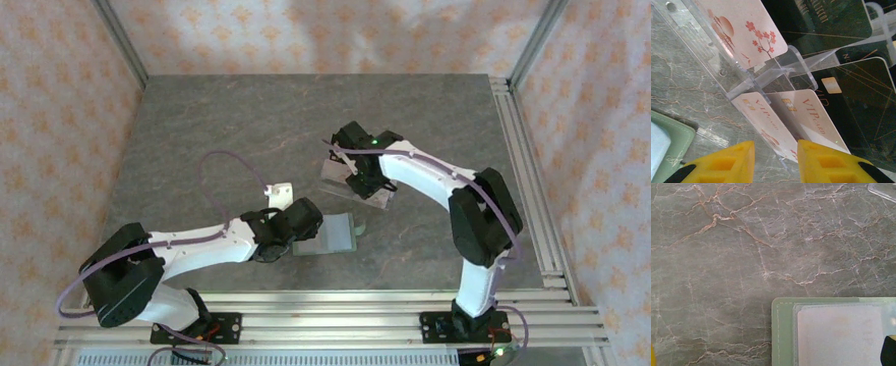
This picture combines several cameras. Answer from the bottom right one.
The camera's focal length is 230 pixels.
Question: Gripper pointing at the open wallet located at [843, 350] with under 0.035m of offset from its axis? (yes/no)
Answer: No

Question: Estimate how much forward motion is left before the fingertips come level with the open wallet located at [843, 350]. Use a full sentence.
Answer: The open wallet located at [843, 350] lies ahead of the gripper tips, along the gripper axis, by 3.4cm.

